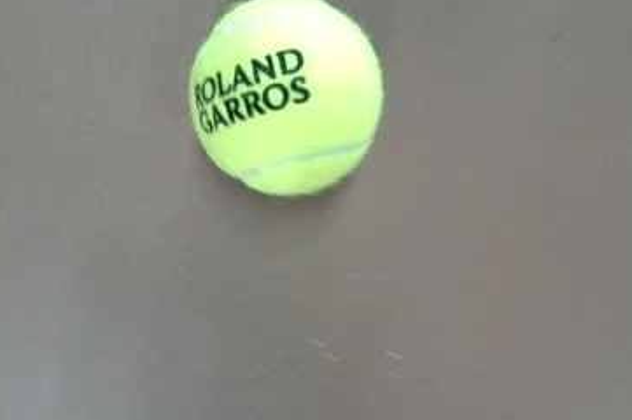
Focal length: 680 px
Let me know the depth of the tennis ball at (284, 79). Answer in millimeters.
209 mm
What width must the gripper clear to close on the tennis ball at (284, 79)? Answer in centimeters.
6.3 cm
